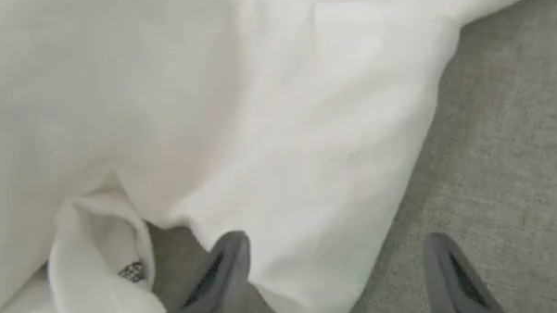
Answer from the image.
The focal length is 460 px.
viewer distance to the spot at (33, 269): 5.0 inches
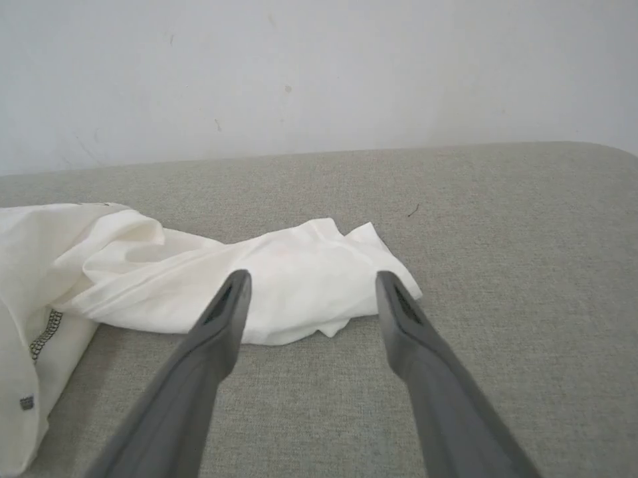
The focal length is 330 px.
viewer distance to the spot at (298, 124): 20.6 inches
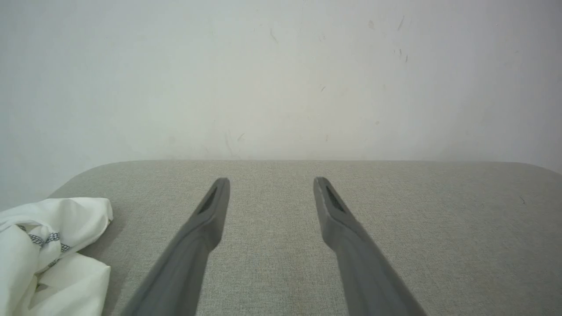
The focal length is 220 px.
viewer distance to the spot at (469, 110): 21.7 inches
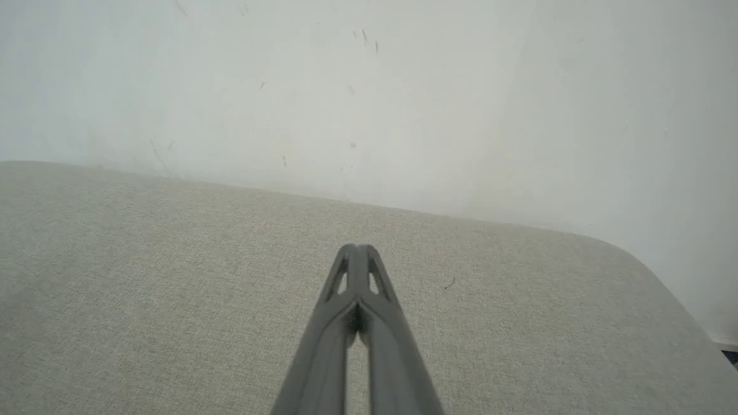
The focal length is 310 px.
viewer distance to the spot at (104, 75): 20.7 inches
